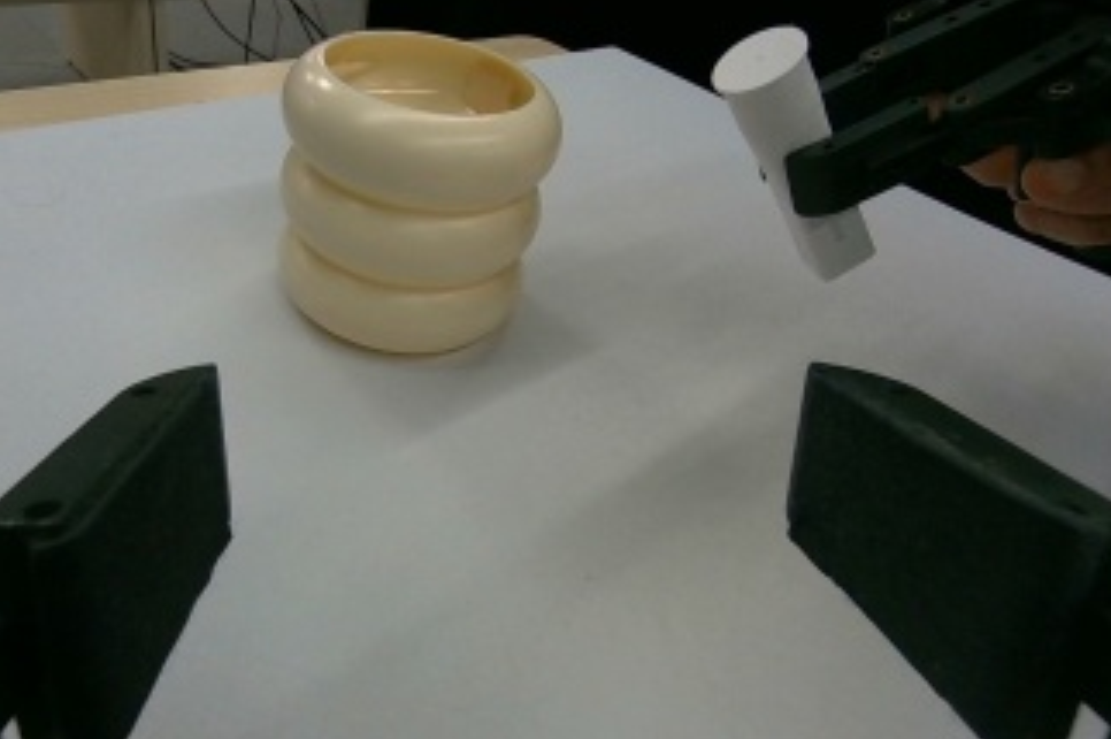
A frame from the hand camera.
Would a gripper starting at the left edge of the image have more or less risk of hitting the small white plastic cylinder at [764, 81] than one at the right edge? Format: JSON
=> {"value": "less"}
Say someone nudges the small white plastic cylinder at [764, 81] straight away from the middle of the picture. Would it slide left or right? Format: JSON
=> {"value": "right"}
